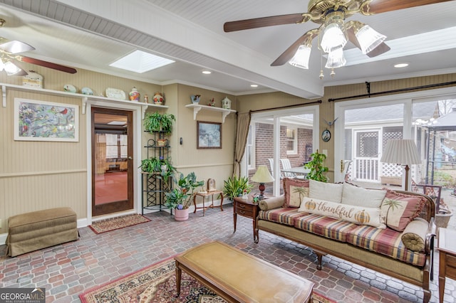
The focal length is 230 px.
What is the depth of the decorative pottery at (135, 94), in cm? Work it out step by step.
Endpoints: (134, 86), (134, 101)
Actual size ≈ 28.3 cm
Apparent size = 101 - 86 = 15 px
Distance = focal length × actual size / apparent size = 230 × 28.3 / 15 = 433.9 cm
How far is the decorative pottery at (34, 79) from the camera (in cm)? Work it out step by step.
Endpoints: (21, 79), (43, 79)
Actual size ≈ 32.1 cm
Apparent size = 43 - 21 = 22 px
Distance = focal length × actual size / apparent size = 230 × 32.1 / 22 = 335.6 cm
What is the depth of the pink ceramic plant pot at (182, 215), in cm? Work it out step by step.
Endpoints: (173, 214), (188, 214)
Actual size ≈ 28.2 cm
Apparent size = 188 - 173 = 15 px
Distance = focal length × actual size / apparent size = 230 × 28.2 / 15 = 432.4 cm
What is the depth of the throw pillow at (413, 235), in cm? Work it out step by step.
Endpoints: (416, 217), (416, 251)
Actual size ≈ 30.9 cm
Apparent size = 251 - 217 = 34 px
Distance = focal length × actual size / apparent size = 230 × 30.9 / 34 = 209.0 cm
